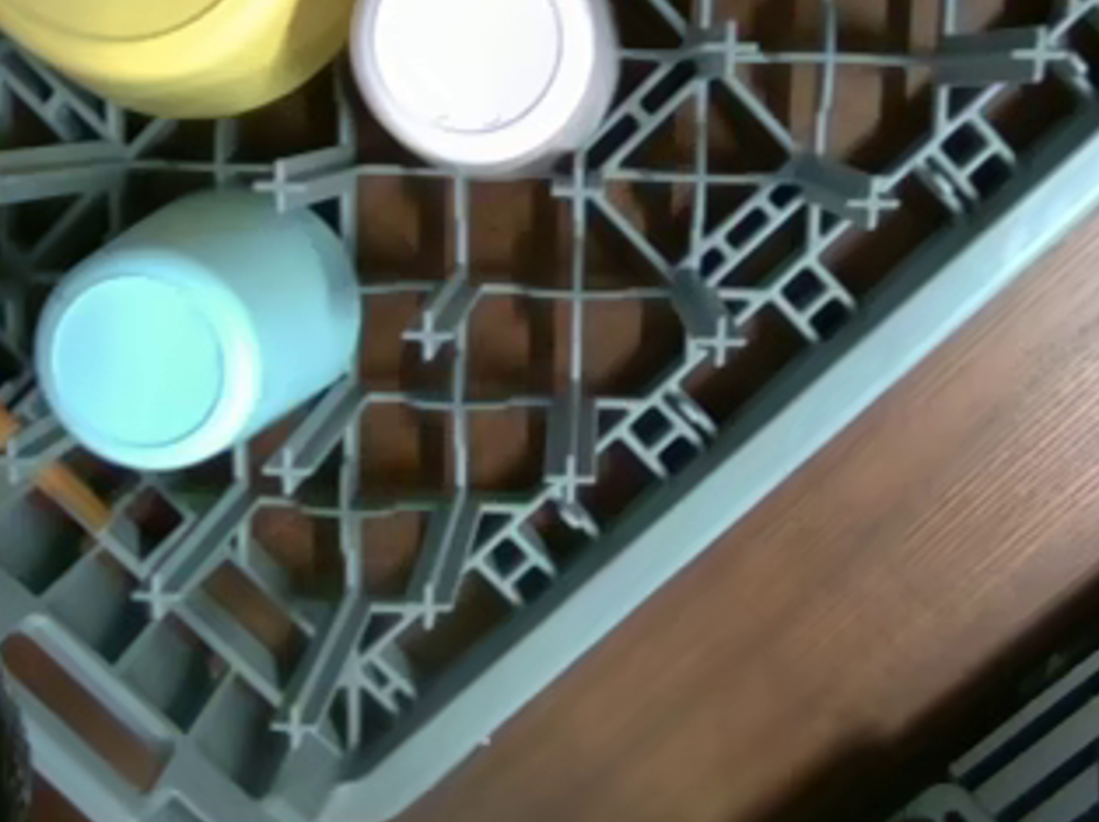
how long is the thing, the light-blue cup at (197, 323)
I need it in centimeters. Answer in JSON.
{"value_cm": 10}

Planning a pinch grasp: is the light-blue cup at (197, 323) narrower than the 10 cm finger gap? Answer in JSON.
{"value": true}

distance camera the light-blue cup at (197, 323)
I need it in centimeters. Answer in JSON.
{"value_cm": 28}

